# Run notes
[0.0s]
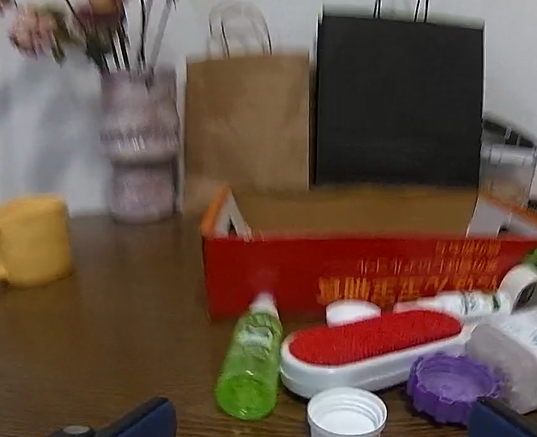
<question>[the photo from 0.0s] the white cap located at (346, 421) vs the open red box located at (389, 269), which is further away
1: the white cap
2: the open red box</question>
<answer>2</answer>
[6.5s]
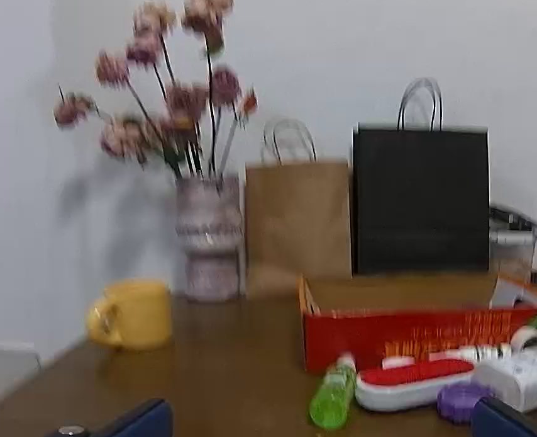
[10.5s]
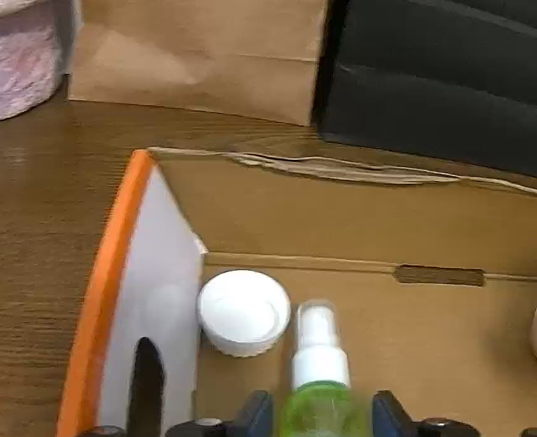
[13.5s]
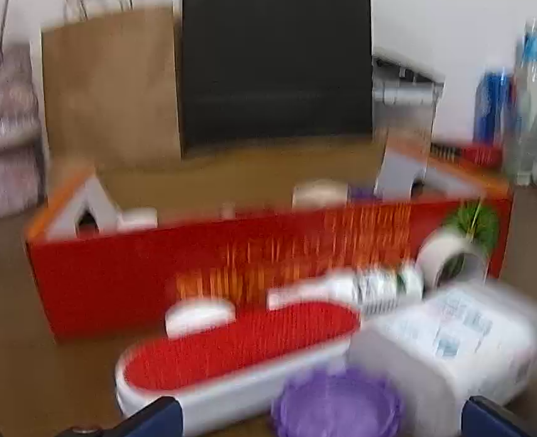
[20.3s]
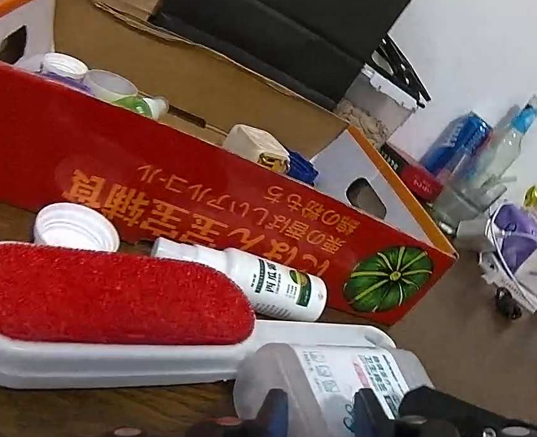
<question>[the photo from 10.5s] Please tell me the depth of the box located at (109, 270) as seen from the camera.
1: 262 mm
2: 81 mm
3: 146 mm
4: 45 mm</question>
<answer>3</answer>
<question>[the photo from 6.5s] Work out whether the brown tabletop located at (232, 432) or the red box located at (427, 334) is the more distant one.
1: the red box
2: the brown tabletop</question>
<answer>1</answer>
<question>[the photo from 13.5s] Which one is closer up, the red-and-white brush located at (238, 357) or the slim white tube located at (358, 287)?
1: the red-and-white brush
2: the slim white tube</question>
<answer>1</answer>
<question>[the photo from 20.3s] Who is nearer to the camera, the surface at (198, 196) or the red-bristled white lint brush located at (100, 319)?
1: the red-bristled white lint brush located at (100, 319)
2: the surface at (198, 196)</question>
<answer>1</answer>
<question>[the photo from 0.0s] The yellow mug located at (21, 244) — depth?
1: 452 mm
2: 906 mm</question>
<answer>1</answer>
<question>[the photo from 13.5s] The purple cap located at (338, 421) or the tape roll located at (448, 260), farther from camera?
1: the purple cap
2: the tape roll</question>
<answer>2</answer>
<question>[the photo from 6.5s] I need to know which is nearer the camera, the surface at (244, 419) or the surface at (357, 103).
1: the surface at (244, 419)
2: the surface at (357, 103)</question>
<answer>1</answer>
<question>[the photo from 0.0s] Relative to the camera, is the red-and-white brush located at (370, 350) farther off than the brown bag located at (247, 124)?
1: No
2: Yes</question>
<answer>1</answer>
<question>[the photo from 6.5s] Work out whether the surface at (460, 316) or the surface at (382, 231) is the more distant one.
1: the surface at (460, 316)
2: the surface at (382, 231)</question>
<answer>2</answer>
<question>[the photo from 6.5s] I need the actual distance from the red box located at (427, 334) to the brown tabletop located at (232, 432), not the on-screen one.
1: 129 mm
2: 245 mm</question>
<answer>2</answer>
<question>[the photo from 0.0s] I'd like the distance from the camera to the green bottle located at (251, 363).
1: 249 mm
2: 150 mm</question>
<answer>1</answer>
